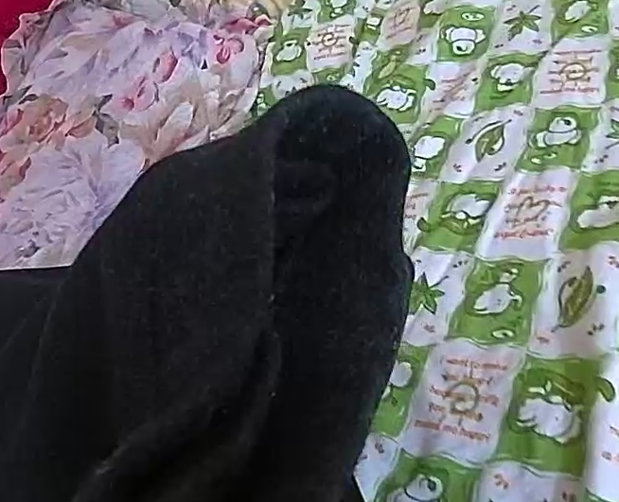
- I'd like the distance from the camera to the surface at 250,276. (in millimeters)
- About 89 mm from the camera.
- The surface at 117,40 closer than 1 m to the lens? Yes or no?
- Yes
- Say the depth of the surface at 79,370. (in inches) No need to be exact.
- 4 in from the camera.
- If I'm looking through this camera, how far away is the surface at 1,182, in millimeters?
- Maybe 478 mm.
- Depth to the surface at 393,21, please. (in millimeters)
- Looks like 423 mm.
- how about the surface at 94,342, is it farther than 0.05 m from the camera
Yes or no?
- Yes
